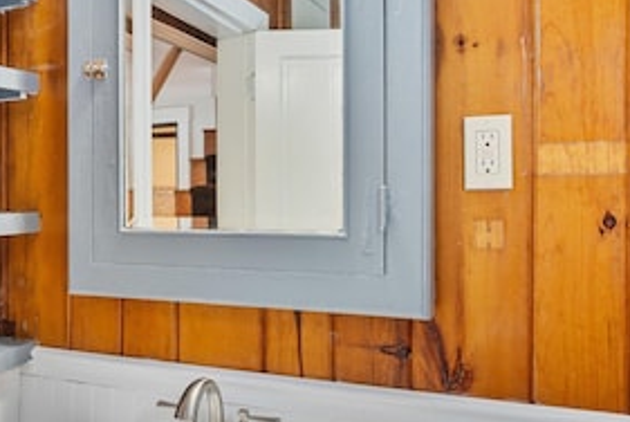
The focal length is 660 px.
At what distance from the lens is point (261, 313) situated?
1.21 meters

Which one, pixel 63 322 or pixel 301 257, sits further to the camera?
pixel 63 322

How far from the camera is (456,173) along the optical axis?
1.09 m

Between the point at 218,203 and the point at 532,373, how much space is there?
1.88 feet

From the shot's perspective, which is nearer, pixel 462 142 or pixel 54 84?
pixel 462 142

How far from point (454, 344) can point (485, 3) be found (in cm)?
54

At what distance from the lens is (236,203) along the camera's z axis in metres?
1.17

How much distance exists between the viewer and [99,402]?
127cm

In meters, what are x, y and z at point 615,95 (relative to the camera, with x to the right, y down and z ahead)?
(0.42, -0.17, 1.02)

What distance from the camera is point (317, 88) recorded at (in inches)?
44.1

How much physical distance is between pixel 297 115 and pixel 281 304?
32 centimetres

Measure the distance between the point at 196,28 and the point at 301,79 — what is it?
0.23 metres

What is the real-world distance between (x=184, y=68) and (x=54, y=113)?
0.34 meters

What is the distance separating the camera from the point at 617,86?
1024 millimetres

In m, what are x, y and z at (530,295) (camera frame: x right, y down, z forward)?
(0.32, 0.13, 1.06)

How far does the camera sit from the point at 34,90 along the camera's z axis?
1.30 metres

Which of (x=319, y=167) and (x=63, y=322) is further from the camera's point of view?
(x=63, y=322)

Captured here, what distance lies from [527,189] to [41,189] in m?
0.95

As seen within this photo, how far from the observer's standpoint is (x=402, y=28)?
107 centimetres

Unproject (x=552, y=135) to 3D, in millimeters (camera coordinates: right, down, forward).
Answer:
(346, -113, 1052)

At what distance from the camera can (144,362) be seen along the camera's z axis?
1.26 metres
